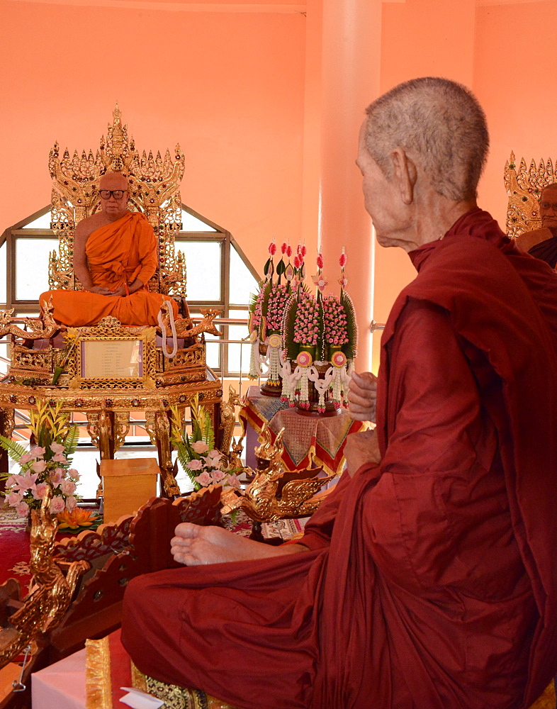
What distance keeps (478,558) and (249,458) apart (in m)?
3.11

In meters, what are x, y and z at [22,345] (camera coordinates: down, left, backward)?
(-0.05, 1.46, -4.31)

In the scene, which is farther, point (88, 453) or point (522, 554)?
point (88, 453)

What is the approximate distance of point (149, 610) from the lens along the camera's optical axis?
1.51 metres

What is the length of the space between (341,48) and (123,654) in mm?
4909

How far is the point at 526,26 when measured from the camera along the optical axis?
774 cm

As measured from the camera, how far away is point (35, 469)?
3.28 meters

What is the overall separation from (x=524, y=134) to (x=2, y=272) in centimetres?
568

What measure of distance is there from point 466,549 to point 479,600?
101 mm

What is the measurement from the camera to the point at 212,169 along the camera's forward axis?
7.93 m

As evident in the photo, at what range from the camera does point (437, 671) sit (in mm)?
1308

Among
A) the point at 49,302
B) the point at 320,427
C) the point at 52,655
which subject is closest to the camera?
the point at 52,655

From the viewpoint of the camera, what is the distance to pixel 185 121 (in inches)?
310

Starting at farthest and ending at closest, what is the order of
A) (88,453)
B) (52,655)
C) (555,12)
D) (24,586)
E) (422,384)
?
(555,12), (88,453), (24,586), (52,655), (422,384)

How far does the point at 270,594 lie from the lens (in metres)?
1.52

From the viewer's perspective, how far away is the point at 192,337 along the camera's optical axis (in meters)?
4.54

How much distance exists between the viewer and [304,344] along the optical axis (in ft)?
12.5

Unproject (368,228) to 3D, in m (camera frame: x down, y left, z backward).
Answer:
(-0.94, -0.67, -5.66)

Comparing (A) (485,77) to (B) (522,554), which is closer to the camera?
(B) (522,554)

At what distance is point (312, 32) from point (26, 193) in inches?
132

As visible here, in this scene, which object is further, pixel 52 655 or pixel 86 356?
pixel 86 356

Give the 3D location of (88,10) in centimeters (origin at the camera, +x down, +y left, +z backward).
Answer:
(-351, 194, -771)

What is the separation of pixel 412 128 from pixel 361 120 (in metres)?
4.35
